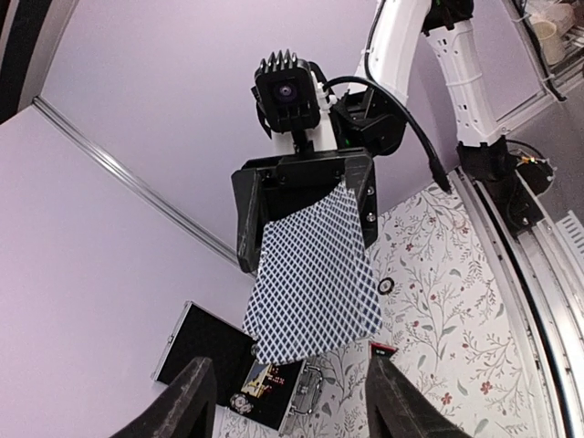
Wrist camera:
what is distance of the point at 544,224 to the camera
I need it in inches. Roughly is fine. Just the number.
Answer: 16
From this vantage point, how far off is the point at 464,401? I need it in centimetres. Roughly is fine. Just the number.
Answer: 34
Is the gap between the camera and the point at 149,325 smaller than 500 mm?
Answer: No.
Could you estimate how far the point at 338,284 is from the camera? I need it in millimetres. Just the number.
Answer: 138
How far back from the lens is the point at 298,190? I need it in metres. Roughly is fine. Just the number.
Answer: 0.23
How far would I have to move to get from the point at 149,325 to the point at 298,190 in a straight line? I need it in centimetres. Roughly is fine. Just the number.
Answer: 65
